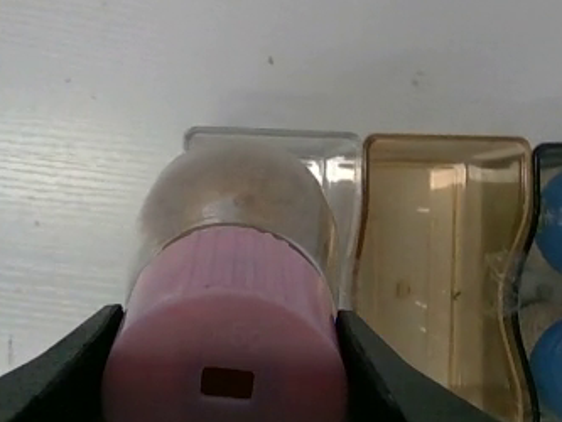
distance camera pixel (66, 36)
Approximately 34.2 centimeters
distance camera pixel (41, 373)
Approximately 10.0 centimeters
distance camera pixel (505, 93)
Approximately 37.4 centimeters
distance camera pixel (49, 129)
Approximately 34.2 centimeters
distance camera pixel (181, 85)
Approximately 35.0 centimeters
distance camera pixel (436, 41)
Approximately 36.8 centimeters
